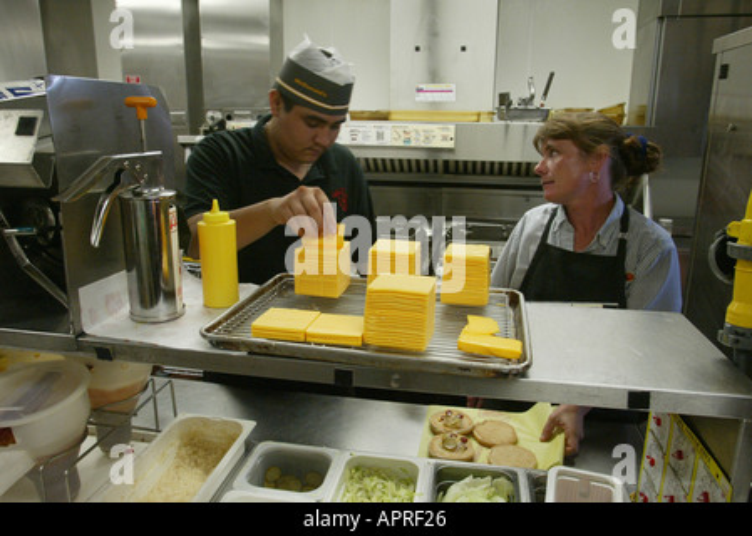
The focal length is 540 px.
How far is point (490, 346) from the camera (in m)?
1.032
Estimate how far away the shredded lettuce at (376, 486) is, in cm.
128.9
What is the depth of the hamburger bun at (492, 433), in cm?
160.1
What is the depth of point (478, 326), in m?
1.116
